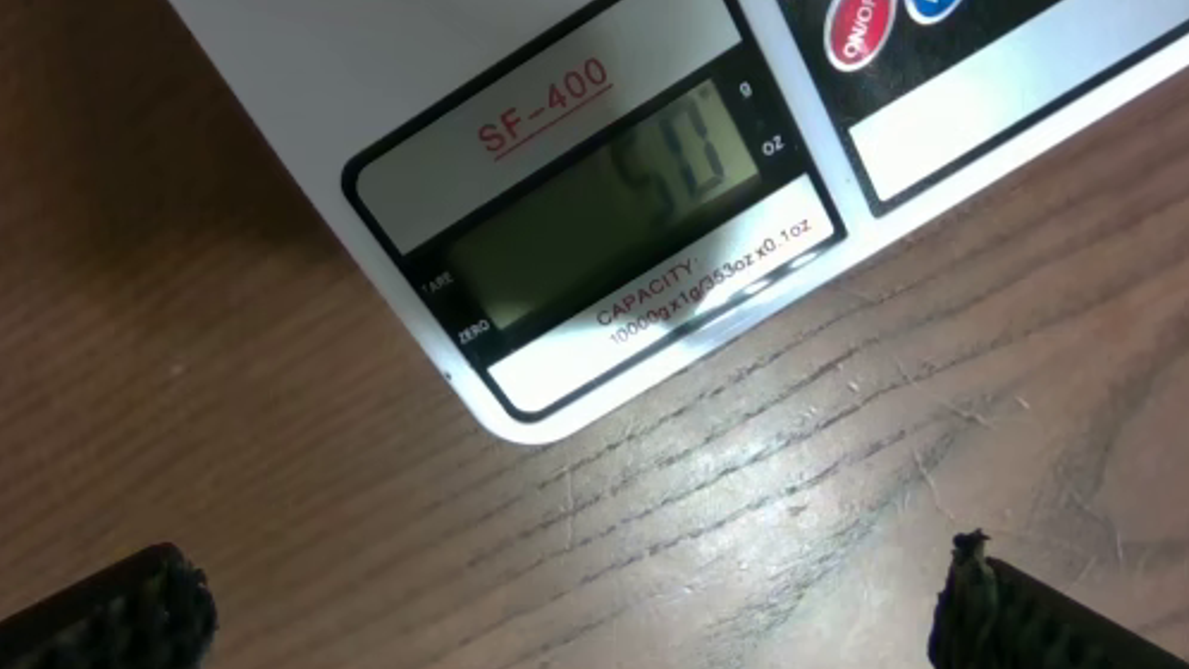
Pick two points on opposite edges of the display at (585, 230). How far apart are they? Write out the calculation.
Actual span ≈ 5.2 cm
Edges: (478, 299), (740, 132)
Span in pixels = √((740 − 478)² + (299 − 132)²) = 311 px
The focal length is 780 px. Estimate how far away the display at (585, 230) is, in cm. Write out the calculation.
Depth = focal length × actual span / span in pixels = 780 × 5.2 / 311 = 13.0 cm
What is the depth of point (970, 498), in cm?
17.1
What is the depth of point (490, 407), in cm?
14.1
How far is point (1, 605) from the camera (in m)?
0.165
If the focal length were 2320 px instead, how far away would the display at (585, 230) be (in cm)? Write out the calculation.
Depth = focal length × actual span / span in pixels = 2320 × 5.2 / 311 = 38.8 cm
